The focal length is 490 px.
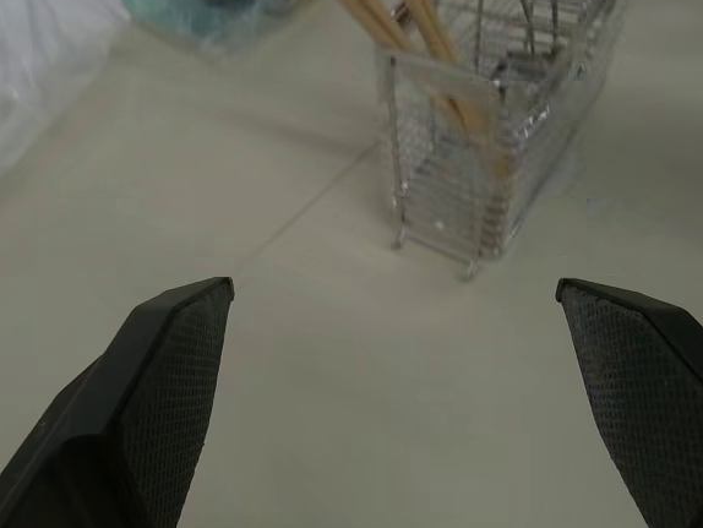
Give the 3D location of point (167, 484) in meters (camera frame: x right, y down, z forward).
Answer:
(-0.026, 0.031, 0.068)

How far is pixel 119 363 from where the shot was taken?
0.064 metres

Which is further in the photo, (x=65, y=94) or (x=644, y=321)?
(x=65, y=94)

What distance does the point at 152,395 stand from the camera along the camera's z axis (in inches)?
2.52

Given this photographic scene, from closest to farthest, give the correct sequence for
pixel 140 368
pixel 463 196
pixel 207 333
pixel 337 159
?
pixel 140 368 → pixel 207 333 → pixel 463 196 → pixel 337 159

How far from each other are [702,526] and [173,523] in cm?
7.2

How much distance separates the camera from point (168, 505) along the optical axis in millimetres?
69

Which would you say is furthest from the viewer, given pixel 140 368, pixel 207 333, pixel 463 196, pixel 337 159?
pixel 337 159

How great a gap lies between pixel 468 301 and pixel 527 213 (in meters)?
0.083

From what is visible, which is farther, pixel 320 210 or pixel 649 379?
pixel 320 210

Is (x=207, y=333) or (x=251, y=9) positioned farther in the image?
(x=251, y=9)

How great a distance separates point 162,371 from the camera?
67mm

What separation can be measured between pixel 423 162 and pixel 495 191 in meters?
0.045

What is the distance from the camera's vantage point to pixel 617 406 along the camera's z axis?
0.081 meters

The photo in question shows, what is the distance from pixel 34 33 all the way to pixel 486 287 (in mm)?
436

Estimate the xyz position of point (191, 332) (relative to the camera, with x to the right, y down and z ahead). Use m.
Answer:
(-0.026, 0.011, 0.078)

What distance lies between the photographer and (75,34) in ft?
1.491

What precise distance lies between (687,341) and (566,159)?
1.030ft

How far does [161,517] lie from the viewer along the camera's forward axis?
2.60 inches

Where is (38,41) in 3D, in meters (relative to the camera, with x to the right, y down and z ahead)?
(-0.277, -0.198, 0.419)

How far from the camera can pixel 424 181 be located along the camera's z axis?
0.288m

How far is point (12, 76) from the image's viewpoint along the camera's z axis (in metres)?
0.404

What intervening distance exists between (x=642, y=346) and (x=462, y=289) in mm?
230
